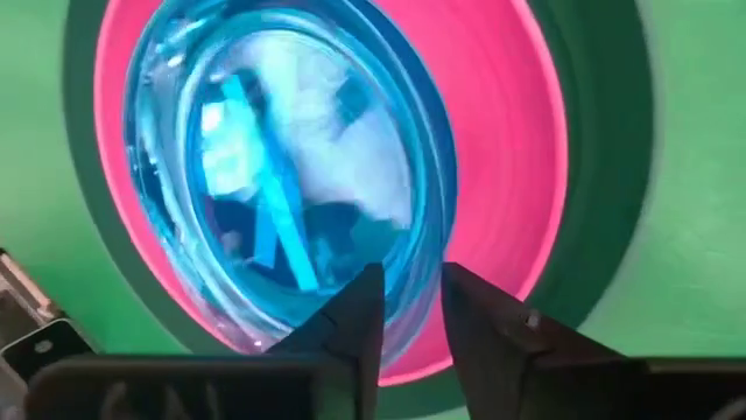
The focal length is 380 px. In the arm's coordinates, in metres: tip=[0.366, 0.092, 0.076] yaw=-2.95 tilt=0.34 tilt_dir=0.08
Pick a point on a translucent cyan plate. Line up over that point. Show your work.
Translucent cyan plate: at (280, 163)
Going straight down, the gripper lands at: (441, 233)
Gap right in the picture ≈ -0.069 m
Gap up in the picture ≈ 0.021 m
Picture right, in the arm's axes = (cos(yaw), sin(yaw)) = (cos(-2.95), sin(-2.95)) = (-0.982, -0.190)
Picture up, in the arm's axes = (-sin(yaw), cos(yaw)) = (0.190, -0.982)
Move = gap right * picture right + gap up * picture up = -0.069 * (-0.982, -0.190) + 0.021 * (0.190, -0.982) = (0.072, -0.008) m
Goal = tip + move = (0.366, 0.092) + (0.072, -0.008) = (0.438, 0.084) m
Distance to move = sqrt(0.072^2 + (-0.008)^2) = 0.072 m
Lined up already (within 0.02 m)? 0.072 >= 0.02, so no
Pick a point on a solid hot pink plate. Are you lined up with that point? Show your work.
Solid hot pink plate: at (512, 175)
Going straight down, the gripper lands at: (441, 233)
Gap right in the picture ≈ 0.024 m
Gap up in the picture ≈ 0.022 m
Picture right, in the arm's axes = (cos(yaw), sin(yaw)) = (cos(-2.95), sin(-2.95)) = (-0.982, -0.190)
Picture up, in the arm's axes = (-sin(yaw), cos(yaw)) = (0.190, -0.982)
Move = gap right * picture right + gap up * picture up = 0.024 * (-0.982, -0.190) + 0.022 * (0.190, -0.982) = (-0.019, -0.026) m
Goal = tip + move = (0.366, 0.092) + (-0.019, -0.026) = (0.347, 0.066) m
Distance to move = sqrt((-0.019)^2 + (-0.026)^2) = 0.032 m
Lined up (within 0.02 m)? 0.032 >= 0.02, so no
